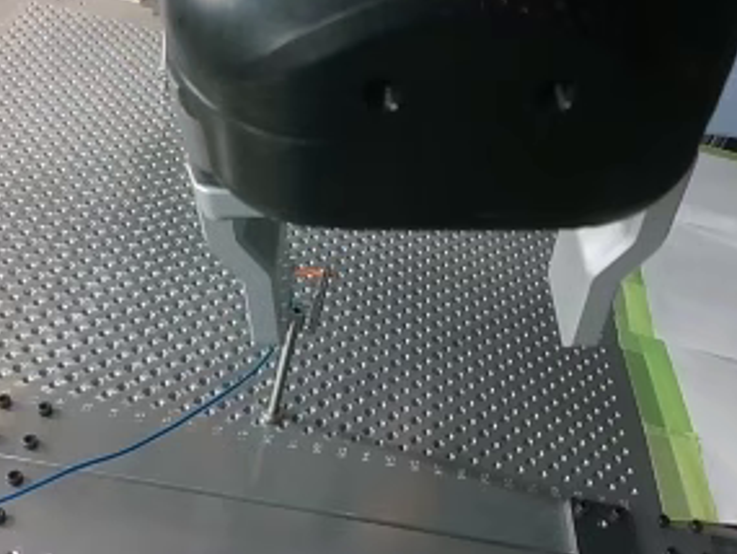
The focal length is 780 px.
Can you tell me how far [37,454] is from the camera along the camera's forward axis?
0.563 meters

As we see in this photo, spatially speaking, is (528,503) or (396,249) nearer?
(528,503)

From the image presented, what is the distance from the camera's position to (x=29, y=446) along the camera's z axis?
566 mm

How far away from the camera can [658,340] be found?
2.669ft

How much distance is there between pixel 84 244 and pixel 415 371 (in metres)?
0.325

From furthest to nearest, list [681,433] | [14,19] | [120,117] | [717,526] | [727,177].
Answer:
[727,177] → [14,19] → [120,117] → [681,433] → [717,526]

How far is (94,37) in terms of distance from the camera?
98.8cm

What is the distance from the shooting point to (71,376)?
61.8cm

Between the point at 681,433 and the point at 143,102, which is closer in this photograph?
the point at 681,433

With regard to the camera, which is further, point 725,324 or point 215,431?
point 725,324

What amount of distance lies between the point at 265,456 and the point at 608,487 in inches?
11.39

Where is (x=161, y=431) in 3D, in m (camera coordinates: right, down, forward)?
(-0.158, 0.118, 0.600)

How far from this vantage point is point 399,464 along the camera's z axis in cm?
62.7

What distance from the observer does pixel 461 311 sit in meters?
0.775

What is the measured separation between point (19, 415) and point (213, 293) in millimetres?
199

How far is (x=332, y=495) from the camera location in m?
0.592

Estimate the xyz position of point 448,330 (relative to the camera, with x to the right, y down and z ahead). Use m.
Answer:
(0.077, 0.051, 0.752)

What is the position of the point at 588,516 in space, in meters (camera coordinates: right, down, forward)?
(0.176, 0.191, 0.627)

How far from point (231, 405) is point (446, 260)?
11.81 inches

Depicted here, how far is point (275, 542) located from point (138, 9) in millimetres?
787

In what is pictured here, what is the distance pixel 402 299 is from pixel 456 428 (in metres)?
0.155

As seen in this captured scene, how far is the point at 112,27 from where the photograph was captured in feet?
3.333

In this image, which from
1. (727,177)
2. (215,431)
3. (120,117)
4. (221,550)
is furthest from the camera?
(727,177)
